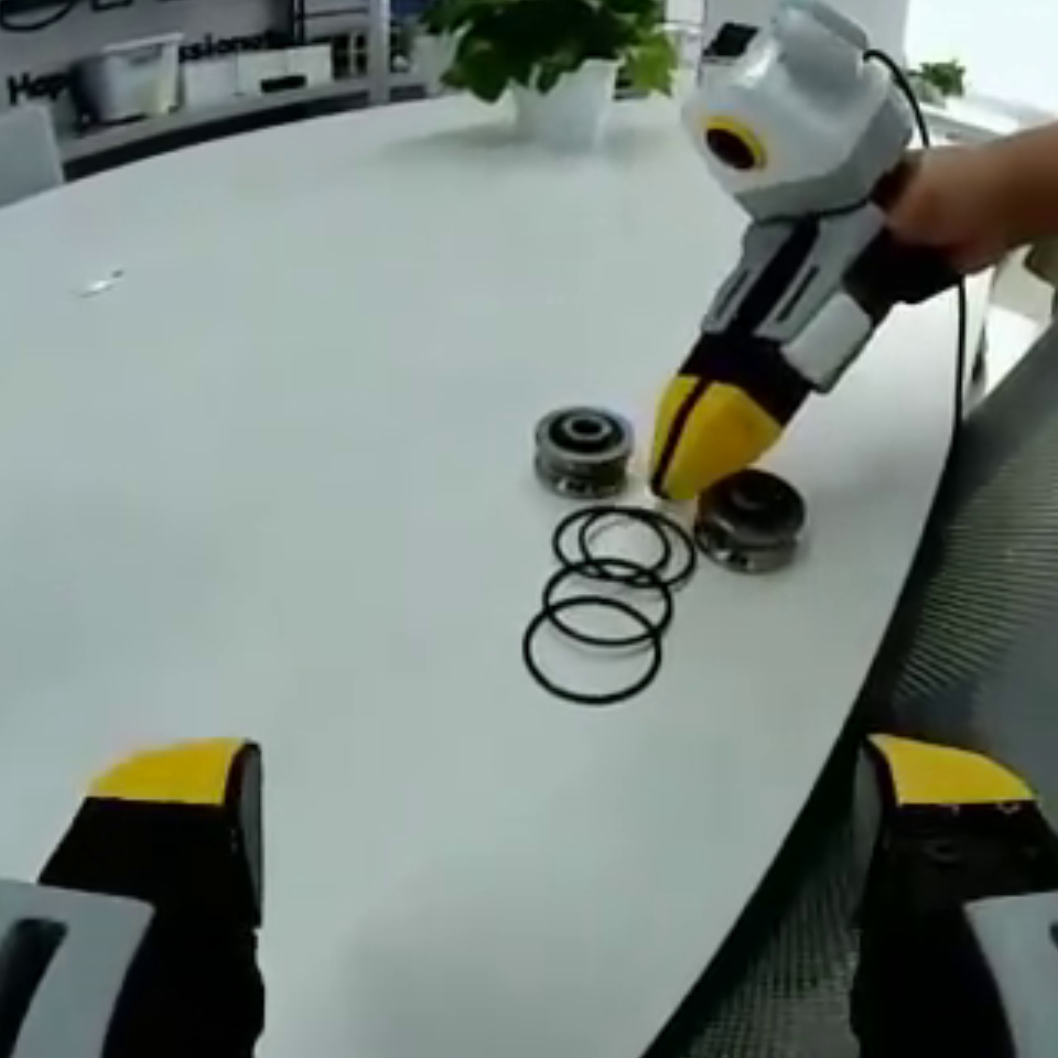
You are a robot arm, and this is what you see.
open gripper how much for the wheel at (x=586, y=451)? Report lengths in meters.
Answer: 0.039 meters wide.
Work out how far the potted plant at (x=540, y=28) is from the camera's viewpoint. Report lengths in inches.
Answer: Approximately 31.6 inches.
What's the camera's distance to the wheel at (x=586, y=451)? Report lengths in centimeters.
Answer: About 27.9 centimeters.
